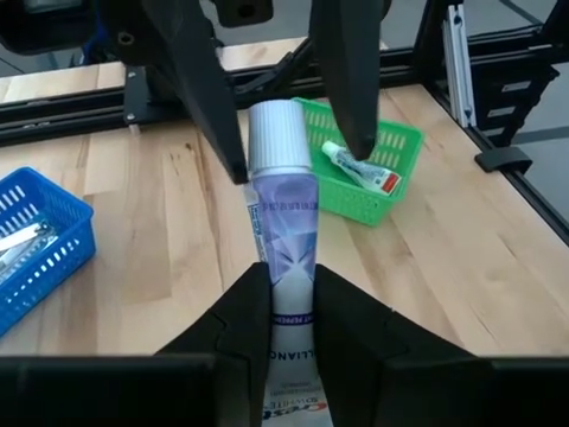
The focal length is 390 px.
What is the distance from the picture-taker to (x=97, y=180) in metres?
0.43

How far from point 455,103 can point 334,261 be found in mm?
300

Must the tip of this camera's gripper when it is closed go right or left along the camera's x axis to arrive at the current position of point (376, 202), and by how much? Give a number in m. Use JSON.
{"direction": "right", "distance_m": 0.084}

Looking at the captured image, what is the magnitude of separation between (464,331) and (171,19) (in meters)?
0.33

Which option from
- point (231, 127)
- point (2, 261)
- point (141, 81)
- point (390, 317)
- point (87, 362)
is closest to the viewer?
point (87, 362)

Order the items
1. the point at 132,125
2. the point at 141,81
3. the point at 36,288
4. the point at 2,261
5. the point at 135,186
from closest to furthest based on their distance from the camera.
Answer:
1. the point at 36,288
2. the point at 2,261
3. the point at 135,186
4. the point at 132,125
5. the point at 141,81

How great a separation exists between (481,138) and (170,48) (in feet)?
1.60

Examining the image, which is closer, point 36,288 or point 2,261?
point 36,288

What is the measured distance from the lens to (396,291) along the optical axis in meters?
0.35

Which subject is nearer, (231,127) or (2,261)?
(231,127)

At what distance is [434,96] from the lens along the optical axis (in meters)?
0.56

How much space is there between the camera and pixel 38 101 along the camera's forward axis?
50.8 cm

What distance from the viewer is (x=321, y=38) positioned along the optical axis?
0.395 feet

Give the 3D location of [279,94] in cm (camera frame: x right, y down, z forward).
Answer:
(-0.8, -16.3, 52.8)

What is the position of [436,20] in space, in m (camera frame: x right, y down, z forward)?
(0.196, -0.250, 0.513)

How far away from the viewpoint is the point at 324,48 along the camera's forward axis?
0.394ft

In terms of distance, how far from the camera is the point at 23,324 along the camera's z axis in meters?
0.32

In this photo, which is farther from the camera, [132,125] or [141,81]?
[141,81]

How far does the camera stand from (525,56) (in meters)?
0.59

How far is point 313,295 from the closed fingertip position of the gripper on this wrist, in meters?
0.02

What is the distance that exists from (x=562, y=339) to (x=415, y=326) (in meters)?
0.34

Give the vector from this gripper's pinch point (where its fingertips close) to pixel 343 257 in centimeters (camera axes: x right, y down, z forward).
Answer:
(5.4, 2.3, 26.3)

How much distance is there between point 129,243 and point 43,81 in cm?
37.7

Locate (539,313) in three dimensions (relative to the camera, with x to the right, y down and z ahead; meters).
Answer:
(0.217, 0.086, 0.342)

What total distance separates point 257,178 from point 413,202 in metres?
0.36

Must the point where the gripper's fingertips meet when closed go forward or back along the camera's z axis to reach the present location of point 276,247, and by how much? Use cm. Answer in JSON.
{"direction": "back", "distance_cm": 1.9}

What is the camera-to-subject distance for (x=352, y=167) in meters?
0.42
